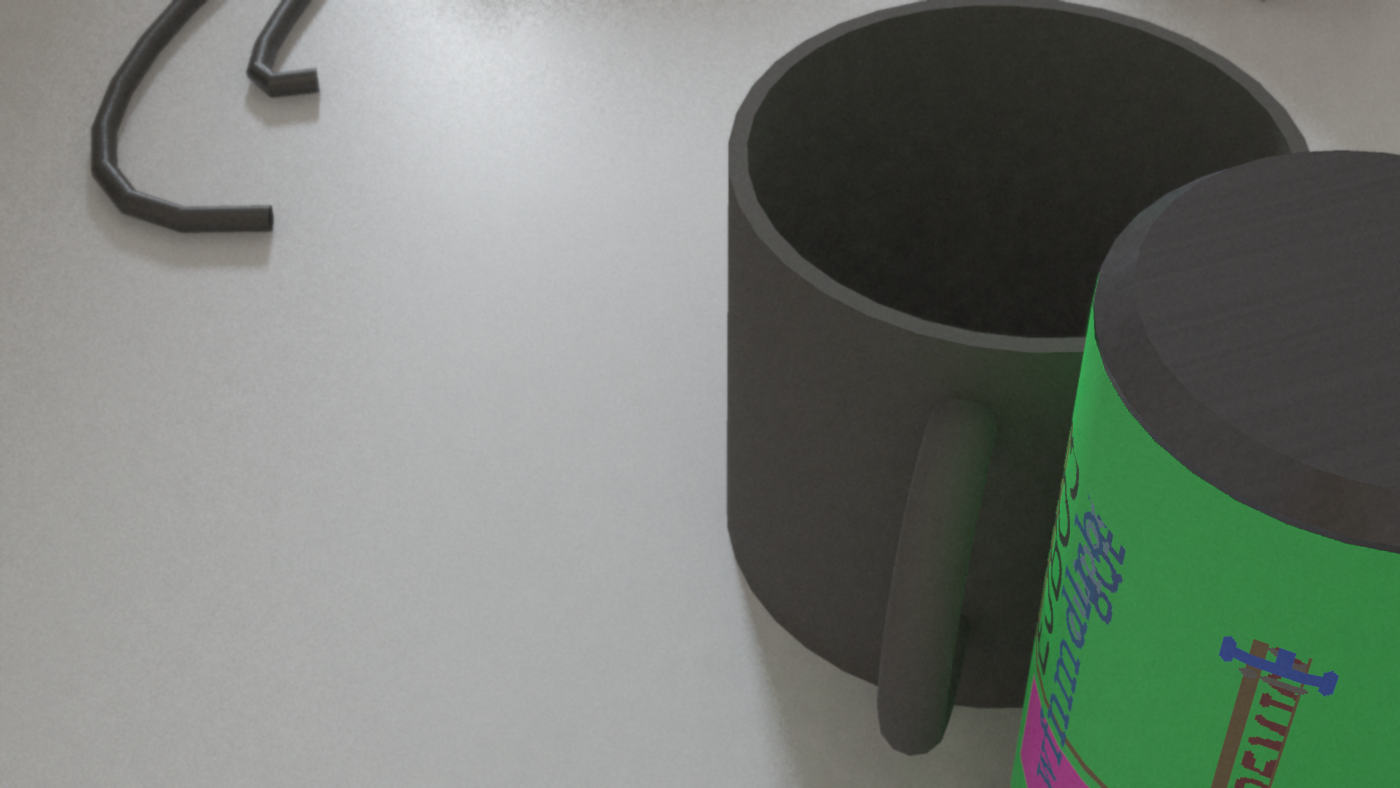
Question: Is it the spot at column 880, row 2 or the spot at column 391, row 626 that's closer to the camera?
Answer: The spot at column 391, row 626, I think.

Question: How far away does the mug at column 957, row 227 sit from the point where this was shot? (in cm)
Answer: Roughly 37.7 cm.

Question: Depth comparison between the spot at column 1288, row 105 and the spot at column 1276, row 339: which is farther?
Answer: The spot at column 1288, row 105 is further.

